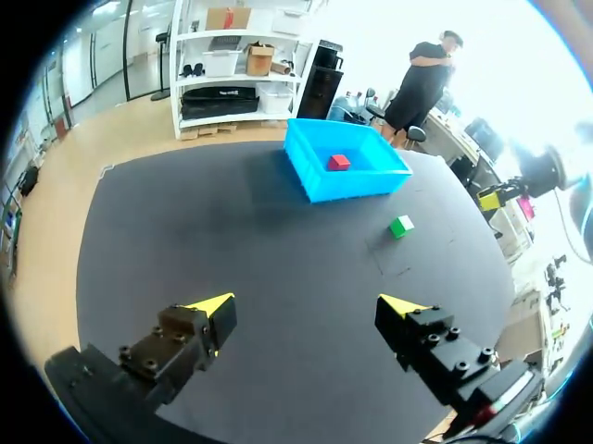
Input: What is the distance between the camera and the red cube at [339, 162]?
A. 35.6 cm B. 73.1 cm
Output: A.
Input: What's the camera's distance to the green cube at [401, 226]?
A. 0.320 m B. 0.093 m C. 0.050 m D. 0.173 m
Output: A.
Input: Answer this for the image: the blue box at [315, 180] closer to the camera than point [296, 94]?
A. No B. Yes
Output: B.
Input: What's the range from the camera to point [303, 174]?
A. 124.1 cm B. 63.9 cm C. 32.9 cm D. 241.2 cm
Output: C.
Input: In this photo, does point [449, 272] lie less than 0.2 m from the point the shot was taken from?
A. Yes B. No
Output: B.
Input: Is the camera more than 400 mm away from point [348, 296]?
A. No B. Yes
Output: A.
